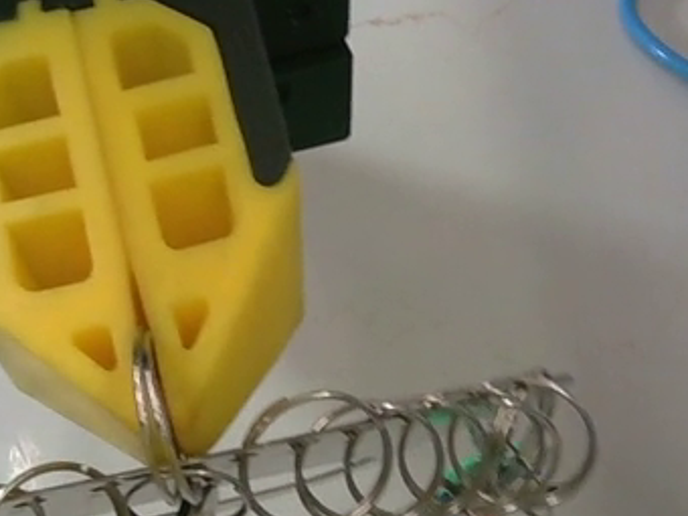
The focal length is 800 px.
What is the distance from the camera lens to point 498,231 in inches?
15.36

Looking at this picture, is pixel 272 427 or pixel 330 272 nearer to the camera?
pixel 272 427

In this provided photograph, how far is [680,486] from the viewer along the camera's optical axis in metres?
0.320

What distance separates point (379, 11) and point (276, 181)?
0.405 m

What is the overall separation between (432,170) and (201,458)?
321 millimetres

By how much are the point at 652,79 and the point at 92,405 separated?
42.7 centimetres

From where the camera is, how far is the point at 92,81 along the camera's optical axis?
0.110m

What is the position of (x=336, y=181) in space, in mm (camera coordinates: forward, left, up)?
(403, 5, 38)

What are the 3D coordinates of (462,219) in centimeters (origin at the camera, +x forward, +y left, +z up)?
(39.3, -5.5, 1.8)

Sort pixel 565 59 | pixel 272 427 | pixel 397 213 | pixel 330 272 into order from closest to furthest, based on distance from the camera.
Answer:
pixel 272 427 → pixel 330 272 → pixel 397 213 → pixel 565 59

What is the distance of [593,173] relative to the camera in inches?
16.38

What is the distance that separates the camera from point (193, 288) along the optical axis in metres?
0.102

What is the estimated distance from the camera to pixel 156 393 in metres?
0.096

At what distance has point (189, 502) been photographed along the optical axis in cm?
10.8

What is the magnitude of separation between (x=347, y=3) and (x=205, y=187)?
6.6 cm

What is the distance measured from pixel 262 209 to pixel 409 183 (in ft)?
0.995

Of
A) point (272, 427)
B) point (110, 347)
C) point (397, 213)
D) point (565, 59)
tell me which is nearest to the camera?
point (110, 347)

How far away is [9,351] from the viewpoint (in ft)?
0.338

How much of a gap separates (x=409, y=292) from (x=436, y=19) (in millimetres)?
198

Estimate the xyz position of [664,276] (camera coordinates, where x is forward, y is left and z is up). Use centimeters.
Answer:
(38.0, -14.1, -0.8)

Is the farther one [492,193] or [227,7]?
[492,193]

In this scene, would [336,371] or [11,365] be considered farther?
[336,371]

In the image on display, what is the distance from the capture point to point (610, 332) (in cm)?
36.0
